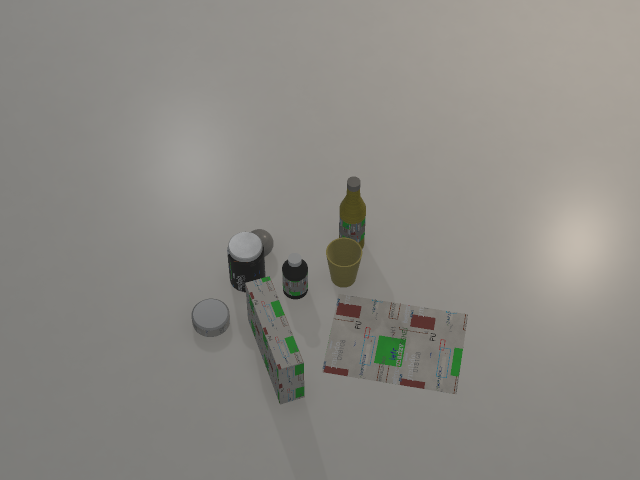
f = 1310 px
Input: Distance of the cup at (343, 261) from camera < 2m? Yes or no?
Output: no
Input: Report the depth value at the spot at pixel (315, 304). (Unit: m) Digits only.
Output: 2.97
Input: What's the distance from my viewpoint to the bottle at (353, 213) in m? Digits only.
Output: 2.94
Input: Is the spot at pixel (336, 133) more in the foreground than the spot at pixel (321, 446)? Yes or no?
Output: no
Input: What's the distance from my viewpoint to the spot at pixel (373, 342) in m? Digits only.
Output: 2.91
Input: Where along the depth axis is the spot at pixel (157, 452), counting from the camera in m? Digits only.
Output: 2.75
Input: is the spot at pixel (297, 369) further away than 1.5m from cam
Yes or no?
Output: yes
